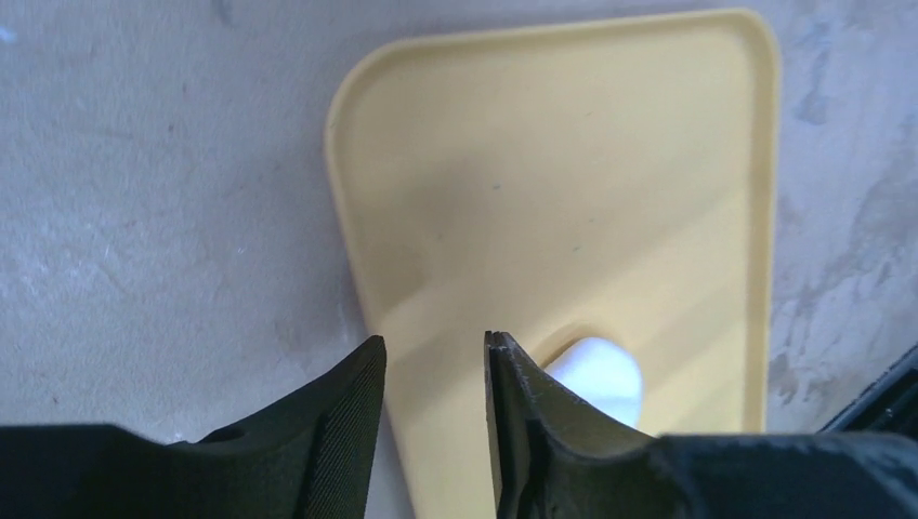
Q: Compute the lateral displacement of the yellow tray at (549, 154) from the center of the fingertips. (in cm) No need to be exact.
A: Right 4 centimeters
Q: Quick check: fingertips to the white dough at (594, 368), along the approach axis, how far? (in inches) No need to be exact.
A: 1 inch
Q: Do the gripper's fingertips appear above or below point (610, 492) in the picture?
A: Above
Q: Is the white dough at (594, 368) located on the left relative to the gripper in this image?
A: No
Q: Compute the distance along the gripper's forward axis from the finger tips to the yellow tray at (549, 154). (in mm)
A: 82 millimeters
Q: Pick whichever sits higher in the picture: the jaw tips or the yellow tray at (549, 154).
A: The yellow tray at (549, 154)
